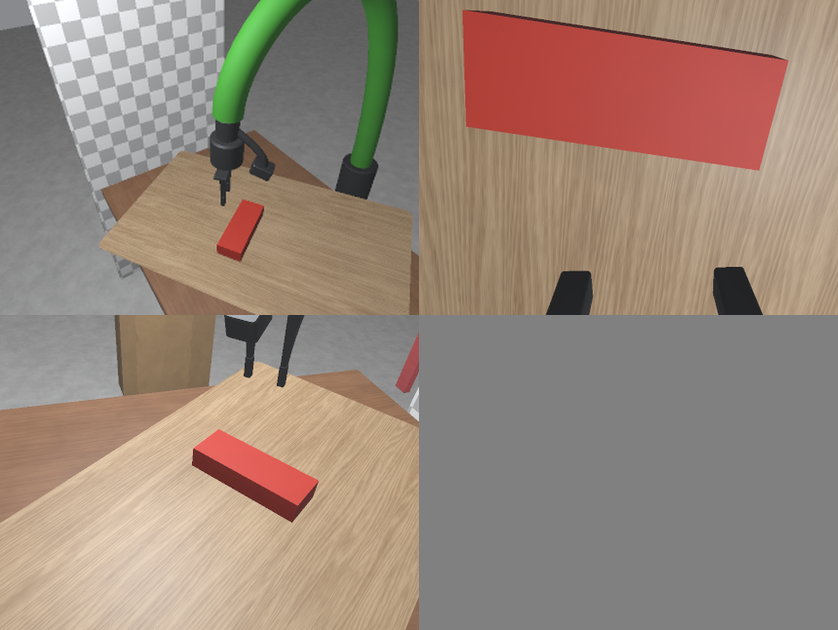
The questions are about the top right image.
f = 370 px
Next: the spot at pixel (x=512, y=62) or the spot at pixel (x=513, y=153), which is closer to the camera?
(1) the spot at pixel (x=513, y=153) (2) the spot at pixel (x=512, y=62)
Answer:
(2) the spot at pixel (x=512, y=62)
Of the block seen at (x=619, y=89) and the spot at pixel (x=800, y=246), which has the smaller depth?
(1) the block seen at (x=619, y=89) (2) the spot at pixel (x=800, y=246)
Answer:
(1) the block seen at (x=619, y=89)
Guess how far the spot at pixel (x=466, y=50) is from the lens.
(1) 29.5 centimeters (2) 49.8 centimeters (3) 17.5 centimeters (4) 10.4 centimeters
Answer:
(3) 17.5 centimeters
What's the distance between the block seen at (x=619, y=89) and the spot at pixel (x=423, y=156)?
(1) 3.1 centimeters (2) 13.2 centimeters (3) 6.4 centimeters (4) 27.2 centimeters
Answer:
(2) 13.2 centimeters
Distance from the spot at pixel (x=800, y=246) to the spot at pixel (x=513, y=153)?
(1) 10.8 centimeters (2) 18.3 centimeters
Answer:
(2) 18.3 centimeters
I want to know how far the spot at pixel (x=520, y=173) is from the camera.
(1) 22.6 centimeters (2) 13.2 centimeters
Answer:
(1) 22.6 centimeters
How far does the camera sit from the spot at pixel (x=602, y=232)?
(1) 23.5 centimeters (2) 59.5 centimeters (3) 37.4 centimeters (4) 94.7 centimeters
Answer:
(1) 23.5 centimeters
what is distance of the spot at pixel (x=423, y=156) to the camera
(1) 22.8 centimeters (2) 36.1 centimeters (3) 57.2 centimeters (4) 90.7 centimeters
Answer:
(1) 22.8 centimeters
